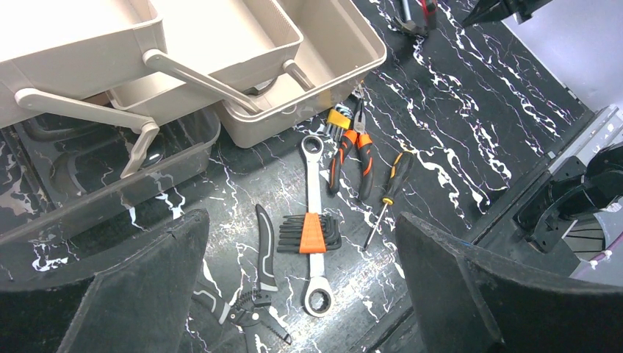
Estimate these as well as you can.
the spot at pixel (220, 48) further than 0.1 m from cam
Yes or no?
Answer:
yes
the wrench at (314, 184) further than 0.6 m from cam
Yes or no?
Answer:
no
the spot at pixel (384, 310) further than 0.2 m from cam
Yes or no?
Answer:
yes
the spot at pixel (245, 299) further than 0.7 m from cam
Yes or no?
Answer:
no
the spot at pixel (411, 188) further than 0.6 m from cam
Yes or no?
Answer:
no
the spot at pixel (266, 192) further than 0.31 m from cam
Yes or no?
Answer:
yes
